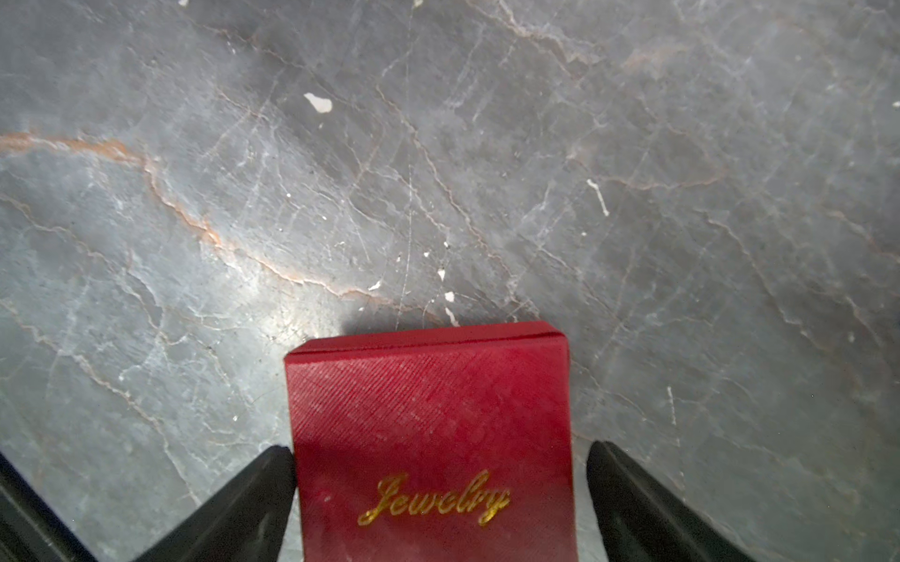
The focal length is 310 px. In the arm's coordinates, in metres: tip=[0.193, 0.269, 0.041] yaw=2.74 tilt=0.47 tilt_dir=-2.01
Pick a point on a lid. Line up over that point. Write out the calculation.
Lid: at (427, 390)
Going straight down, the gripper lands at: (443, 459)
Offset right in the picture ≈ -0.005 m
Offset up in the picture ≈ 0.020 m
Picture right, in the arm's axes = (cos(yaw), sin(yaw)) = (cos(2.74), sin(2.74)) = (-0.920, 0.391)
Picture up, in the arm's axes = (-sin(yaw), cos(yaw)) = (-0.391, -0.920)
Move = offset right * picture right + offset up * picture up = -0.005 * (-0.920, 0.391) + 0.020 * (-0.391, -0.920) = (-0.003, -0.020) m
Target = tip + move = (0.193, 0.269) + (-0.003, -0.020) = (0.190, 0.249) m
Length of the move = sqrt((-0.003)^2 + (-0.020)^2) = 0.02022 m
Lined up to begin with (within 0.02 m)? 0.02022 >= 0.02, so no
